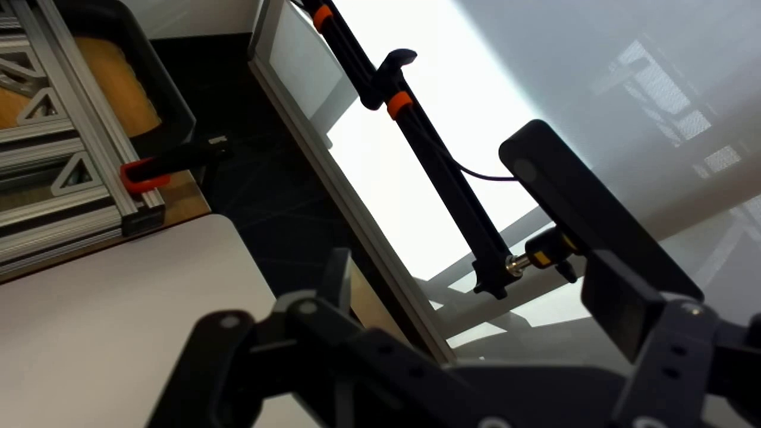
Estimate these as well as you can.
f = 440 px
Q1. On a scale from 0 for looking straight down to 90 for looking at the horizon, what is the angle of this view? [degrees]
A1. 39 degrees

